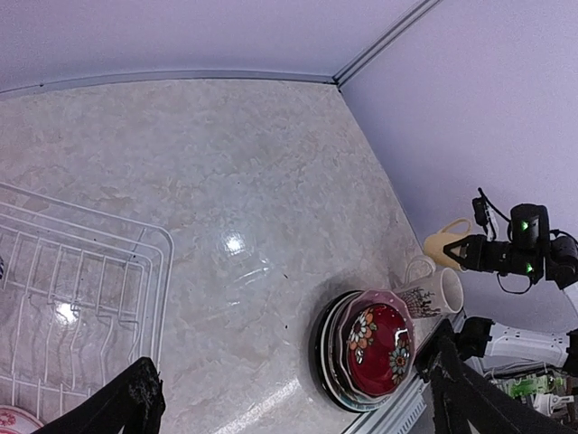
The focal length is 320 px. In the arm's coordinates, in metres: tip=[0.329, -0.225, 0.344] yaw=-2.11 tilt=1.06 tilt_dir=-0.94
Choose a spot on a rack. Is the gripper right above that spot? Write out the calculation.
Rack: at (85, 280)
Where the gripper would land: (141, 365)
Error right in the picture ≈ -0.085 m
Error up in the picture ≈ 0.093 m
Picture right, in the arm's axes = (cos(yaw), sin(yaw)) = (cos(-2.11), sin(-2.11)) = (-0.513, -0.858)
Picture up, in the arm's axes = (-sin(yaw), cos(yaw)) = (0.858, -0.513)
Move = error right * picture right + error up * picture up = -0.085 * (-0.513, -0.858) + 0.093 * (0.858, -0.513) = (0.123, 0.025) m
New position = tip + move = (0.329, -0.225) + (0.123, 0.025) = (0.452, -0.200) m
Length of the move = sqrt(0.123^2 + 0.025^2) = 0.126 m
Lined up (within 0.02 m)? 0.126 >= 0.02, so no
